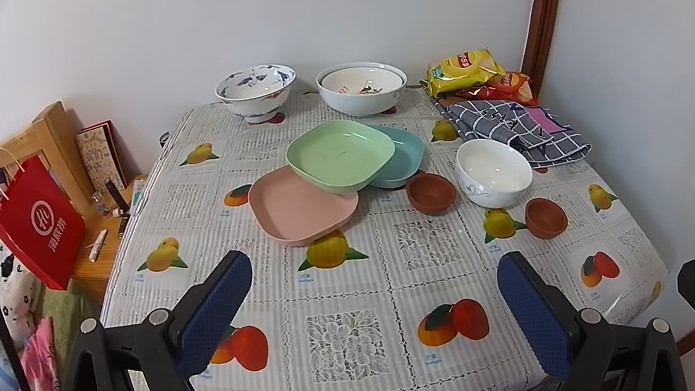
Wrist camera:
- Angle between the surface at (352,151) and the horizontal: 16°
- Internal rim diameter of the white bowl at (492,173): 11.4cm
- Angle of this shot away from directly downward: 45°
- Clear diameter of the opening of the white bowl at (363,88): 18.5cm
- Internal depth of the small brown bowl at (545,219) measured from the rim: 2.1cm
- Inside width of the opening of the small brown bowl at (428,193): 6.0cm
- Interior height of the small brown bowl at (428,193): 2.1cm
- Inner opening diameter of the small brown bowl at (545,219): 6.0cm
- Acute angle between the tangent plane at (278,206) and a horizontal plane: 5°
